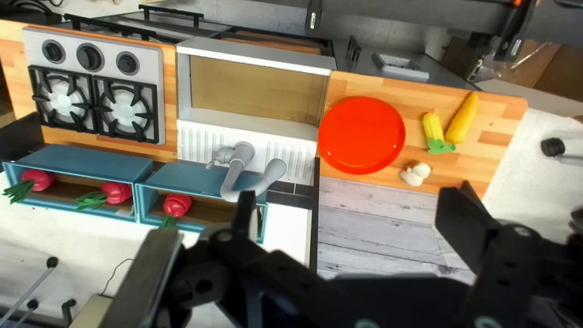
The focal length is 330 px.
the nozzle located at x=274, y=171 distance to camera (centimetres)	71.5
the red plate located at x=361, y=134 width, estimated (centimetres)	17.9
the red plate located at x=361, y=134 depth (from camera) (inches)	27.9
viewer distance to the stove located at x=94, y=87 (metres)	0.728
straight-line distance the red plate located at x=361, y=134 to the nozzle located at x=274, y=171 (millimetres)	202
